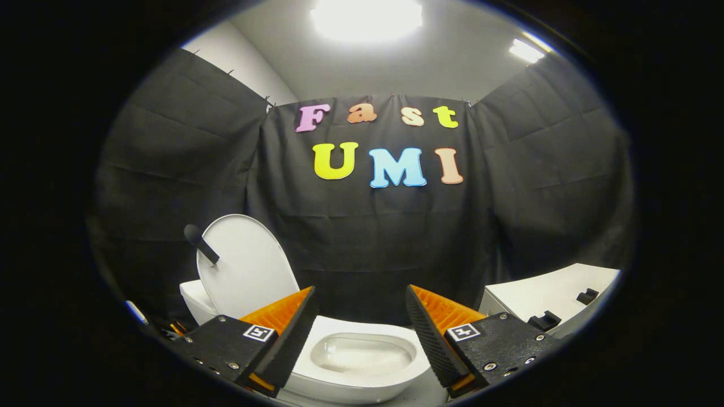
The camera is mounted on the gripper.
1. I wonder if point <430, 103> is further away from the camera than point <492, 177>. Yes or no?
yes
2. Distance from point <392, 286> to point <492, 177>? Give it in cm.
113.7 cm
3. What's the depth to point <428, 224>? Give it in cm.
117.0 cm
4. Please report the distance between the lens and point <455, 101>. Give it in cm.
130.6 cm
5. For this image, is the camera closer to point <473, 87> or not, when compared with point <392, 286>? Yes or no?
no
6. I want to know how far point <403, 225> is from the camera. Give it in cm.
117.1 cm
7. Estimate, in the real 3D scene, the distance from point <428, 224> to point <430, 103>. Give it in cm.
120.2 cm
8. Please compute the straight-line distance between point <473, 87> and point <403, 225>. Give it in cm.
250.4 cm
